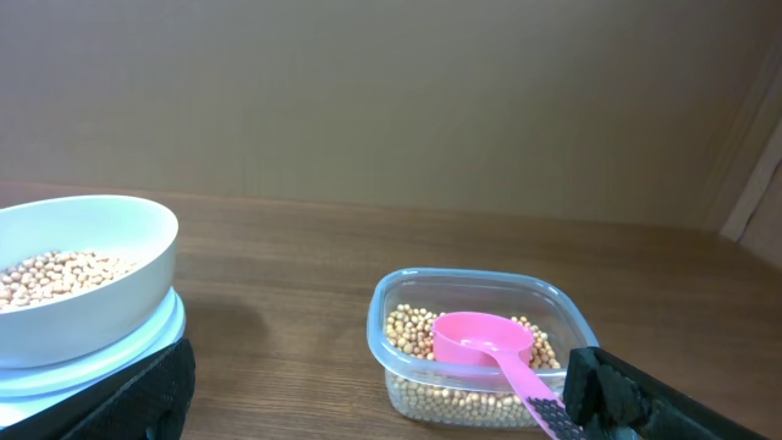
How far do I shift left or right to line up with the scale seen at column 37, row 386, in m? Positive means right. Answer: -0.228
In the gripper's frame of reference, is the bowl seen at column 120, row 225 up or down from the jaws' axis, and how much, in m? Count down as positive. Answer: +0.084
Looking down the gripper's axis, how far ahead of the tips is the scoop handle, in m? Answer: 0.078
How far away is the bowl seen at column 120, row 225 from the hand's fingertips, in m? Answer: 0.363
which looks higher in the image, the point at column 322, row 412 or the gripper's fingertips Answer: the gripper's fingertips
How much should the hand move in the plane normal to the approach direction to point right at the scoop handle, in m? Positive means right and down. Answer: [+0.081, +0.103]
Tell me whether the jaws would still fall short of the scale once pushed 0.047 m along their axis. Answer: yep
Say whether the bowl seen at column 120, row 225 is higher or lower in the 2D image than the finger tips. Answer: higher
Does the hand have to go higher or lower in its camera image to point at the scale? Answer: down
